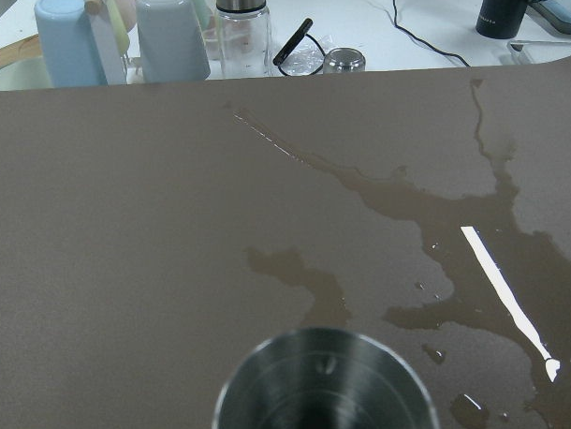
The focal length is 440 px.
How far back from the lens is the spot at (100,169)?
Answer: 33.3 cm.
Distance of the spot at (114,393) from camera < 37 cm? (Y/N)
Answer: Y.
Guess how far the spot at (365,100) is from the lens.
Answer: 40.2 cm.
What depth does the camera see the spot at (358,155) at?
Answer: 34.3 cm.
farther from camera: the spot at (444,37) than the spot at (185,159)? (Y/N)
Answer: Y.
